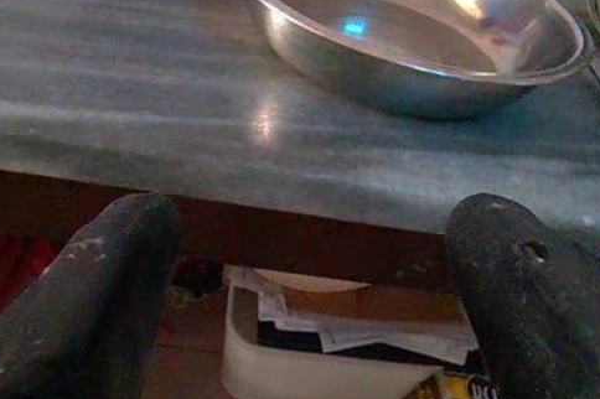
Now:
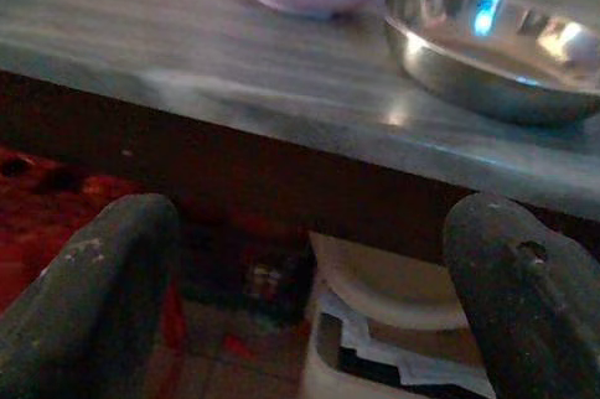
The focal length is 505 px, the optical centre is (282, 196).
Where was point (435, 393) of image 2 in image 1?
[360, 353]
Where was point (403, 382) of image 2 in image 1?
[325, 349]
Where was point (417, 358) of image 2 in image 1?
[337, 322]
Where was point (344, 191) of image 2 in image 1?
[197, 239]
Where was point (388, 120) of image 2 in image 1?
[247, 139]
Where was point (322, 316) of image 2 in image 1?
[237, 290]
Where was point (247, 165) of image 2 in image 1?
[50, 217]
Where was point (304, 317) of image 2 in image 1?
[221, 285]
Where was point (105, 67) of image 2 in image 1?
out of view
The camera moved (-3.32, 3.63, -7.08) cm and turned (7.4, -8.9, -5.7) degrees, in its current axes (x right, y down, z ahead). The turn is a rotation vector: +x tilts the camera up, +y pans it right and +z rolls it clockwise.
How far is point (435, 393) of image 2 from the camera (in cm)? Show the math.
Match in image 1: (360, 353)
Lens distortion: small
Corrected for the turn = (360, 353) rotated by (-7.4, 8.9, 5.7) degrees = (428, 447)
Parallax in y = 447 - 393 = 54 px
Pixels from centre = 447 - 196 = 251 px
Depth = (focal length · move down - pixels from centre · move ahead) / parallax = (505 · 3.63 - 251 · (-7.08)) / 54 = (1833.15 - (-1777.08)) / 54 = 3610.23 / 54 = 66.9 cm
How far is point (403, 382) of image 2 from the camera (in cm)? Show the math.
Match in image 1: (325, 349)
Lens distortion: small
Corrected for the turn = (325, 349) rotated by (-7.4, 8.9, 5.7) degrees = (390, 436)
Parallax in y = 436 - 382 = 54 px
Pixels from centre = 436 - 196 = 240 px
Depth = (focal length · move down - pixels from centre · move ahead) / parallax = (505 · 3.63 - 240 · (-7.08)) / 54 = (1833.15 - (-1699.2)) / 54 = 3532.35 / 54 = 65.4 cm
